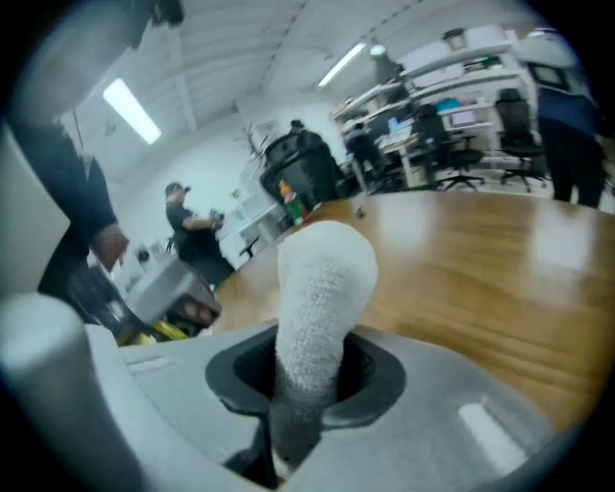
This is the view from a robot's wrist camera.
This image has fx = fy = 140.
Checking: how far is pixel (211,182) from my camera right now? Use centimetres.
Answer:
213.3 centimetres
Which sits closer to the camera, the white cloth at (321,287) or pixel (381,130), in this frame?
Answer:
The white cloth at (321,287)
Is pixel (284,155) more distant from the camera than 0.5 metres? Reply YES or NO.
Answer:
YES
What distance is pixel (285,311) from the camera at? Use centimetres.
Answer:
8.0 centimetres
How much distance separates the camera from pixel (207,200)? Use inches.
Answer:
84.9 inches
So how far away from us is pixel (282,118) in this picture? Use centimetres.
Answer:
234.5 centimetres
